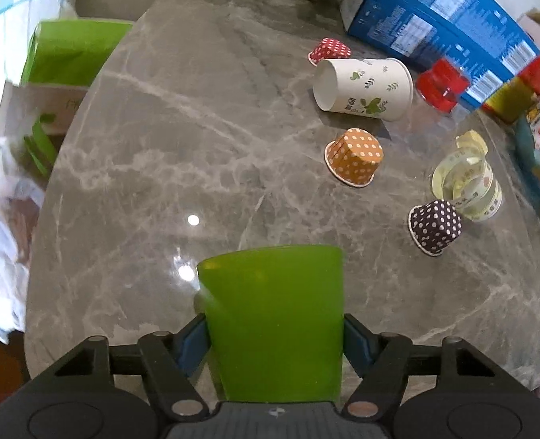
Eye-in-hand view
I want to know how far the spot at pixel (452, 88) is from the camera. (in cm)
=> Roughly 32.2 centimetres from the viewpoint.
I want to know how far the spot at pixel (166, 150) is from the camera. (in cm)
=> Roughly 19.9 centimetres from the viewpoint.
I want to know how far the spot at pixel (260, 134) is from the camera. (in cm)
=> Roughly 22.9 centimetres from the viewpoint.
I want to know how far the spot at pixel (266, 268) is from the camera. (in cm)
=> Roughly 10.8 centimetres from the viewpoint.
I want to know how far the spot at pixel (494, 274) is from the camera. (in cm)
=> Roughly 25.1 centimetres from the viewpoint.
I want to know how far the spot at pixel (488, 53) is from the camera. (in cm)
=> Roughly 33.0 centimetres from the viewpoint.
